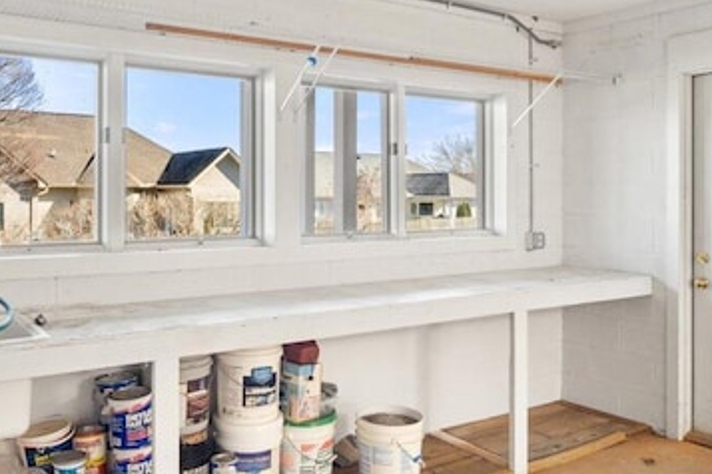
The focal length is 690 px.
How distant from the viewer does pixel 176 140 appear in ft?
10.4

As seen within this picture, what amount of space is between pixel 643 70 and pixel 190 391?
3.17 metres

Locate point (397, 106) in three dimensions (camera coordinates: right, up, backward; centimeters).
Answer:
(23, 74, -388)

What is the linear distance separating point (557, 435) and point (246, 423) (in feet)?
6.50

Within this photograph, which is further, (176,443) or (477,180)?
(477,180)

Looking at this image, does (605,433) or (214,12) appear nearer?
(214,12)

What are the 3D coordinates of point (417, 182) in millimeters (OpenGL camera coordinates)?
(356, 329, -4110)

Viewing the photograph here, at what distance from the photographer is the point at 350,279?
362 cm

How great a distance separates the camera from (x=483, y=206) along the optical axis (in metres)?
4.42

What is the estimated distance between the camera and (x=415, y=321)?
3061 mm

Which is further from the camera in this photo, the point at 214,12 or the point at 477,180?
the point at 477,180

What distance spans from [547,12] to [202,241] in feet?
8.49

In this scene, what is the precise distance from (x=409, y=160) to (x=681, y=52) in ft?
5.27

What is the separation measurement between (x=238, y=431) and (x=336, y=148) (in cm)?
159

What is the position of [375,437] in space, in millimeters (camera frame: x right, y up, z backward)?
(80, -896, -3160)

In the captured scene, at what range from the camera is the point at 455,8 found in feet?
13.0

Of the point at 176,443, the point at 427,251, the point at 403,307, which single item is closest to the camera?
the point at 176,443

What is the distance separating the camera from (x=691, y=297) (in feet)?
13.6

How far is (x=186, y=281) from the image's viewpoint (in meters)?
3.05

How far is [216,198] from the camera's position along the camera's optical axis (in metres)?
3.31

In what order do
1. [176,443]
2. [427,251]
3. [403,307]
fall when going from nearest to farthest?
[176,443] < [403,307] < [427,251]

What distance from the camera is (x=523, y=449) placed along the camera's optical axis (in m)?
3.54

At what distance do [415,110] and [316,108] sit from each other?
29.1 inches
